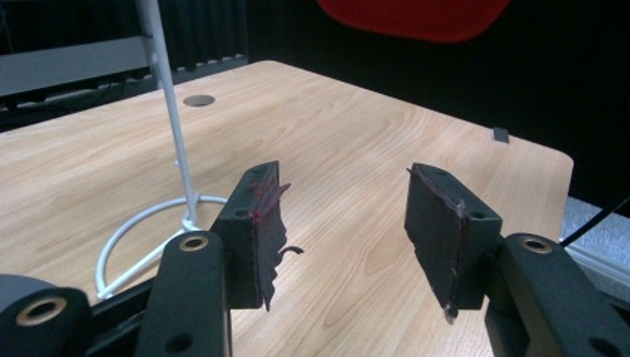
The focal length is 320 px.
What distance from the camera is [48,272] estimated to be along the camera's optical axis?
24.6 centimetres

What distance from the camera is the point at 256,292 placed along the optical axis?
0.08 m

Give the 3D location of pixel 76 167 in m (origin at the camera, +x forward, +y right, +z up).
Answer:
(0.356, -0.264, 0.012)

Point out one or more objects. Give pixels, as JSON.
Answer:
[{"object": "white wire rack", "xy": [179, 149]}]

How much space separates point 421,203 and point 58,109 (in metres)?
2.15

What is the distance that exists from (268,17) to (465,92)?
0.91 meters

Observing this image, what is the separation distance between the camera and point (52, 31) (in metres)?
1.61

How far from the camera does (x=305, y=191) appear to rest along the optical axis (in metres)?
0.35

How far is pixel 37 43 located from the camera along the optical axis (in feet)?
5.22

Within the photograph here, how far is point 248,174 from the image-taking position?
0.328 ft

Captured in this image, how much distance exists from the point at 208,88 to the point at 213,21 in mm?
2049

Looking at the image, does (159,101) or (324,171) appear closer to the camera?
(324,171)

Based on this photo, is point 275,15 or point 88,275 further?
point 275,15

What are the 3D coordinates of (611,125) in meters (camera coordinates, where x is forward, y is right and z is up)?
(0.999, 0.931, 0.165)

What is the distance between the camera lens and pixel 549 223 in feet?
1.08

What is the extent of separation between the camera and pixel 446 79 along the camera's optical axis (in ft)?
3.89

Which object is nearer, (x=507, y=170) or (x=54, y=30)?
(x=507, y=170)

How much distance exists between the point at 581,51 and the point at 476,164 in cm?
87.5
